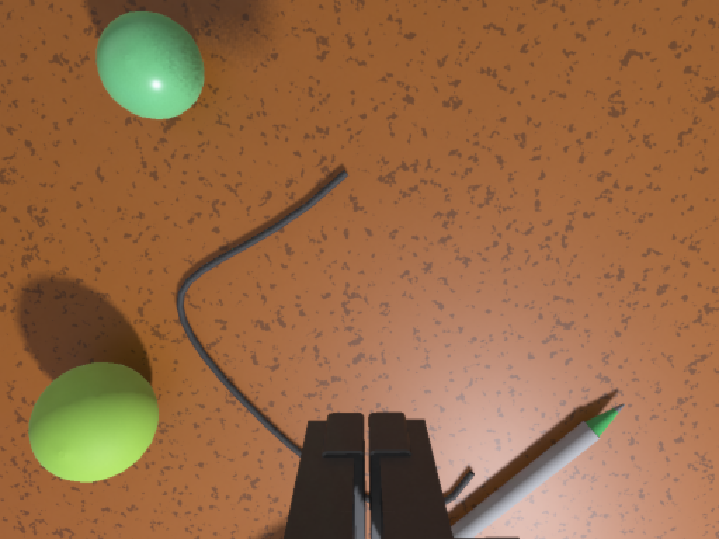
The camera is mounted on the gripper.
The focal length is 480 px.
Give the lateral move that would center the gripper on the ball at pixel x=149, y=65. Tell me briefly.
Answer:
My estimate is 8.5 cm left.
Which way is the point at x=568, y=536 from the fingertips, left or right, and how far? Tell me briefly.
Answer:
12.0 cm right, more or less.
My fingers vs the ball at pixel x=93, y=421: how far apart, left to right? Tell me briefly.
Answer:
Around 12.2 cm left.
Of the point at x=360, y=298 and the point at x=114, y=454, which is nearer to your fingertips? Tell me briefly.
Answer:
The closer one is the point at x=360, y=298.
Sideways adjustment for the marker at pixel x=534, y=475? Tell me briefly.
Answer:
Maybe 9.2 cm right.
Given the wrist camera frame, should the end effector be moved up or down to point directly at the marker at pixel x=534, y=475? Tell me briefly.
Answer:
Should be down.
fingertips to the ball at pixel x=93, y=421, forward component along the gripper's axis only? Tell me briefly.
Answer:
7.7 cm forward.
